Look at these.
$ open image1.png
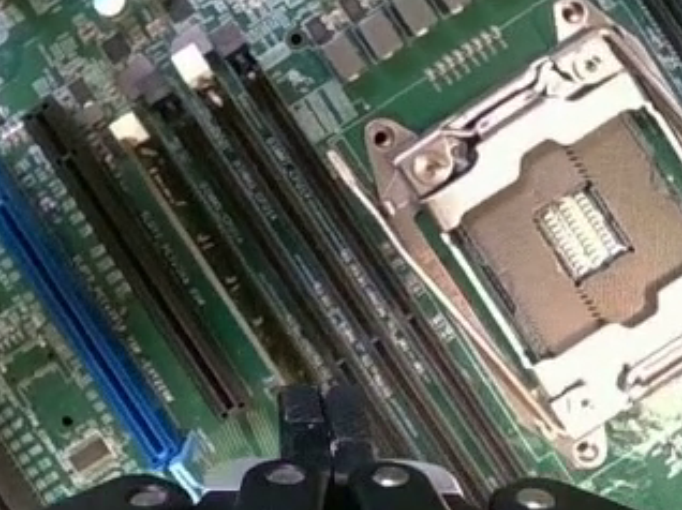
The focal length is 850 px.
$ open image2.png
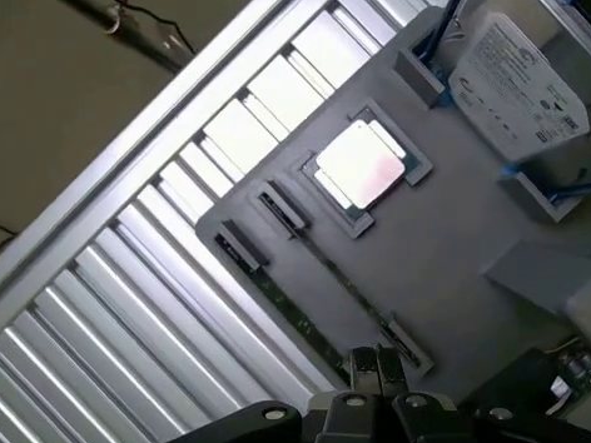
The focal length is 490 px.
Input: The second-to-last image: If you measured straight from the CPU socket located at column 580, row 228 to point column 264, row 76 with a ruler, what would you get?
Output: about 86 millimetres
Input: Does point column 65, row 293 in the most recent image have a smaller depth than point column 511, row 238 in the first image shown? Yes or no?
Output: no
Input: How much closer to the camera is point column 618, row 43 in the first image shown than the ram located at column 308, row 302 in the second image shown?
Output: 100 millimetres
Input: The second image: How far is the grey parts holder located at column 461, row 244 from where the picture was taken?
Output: about 294 millimetres
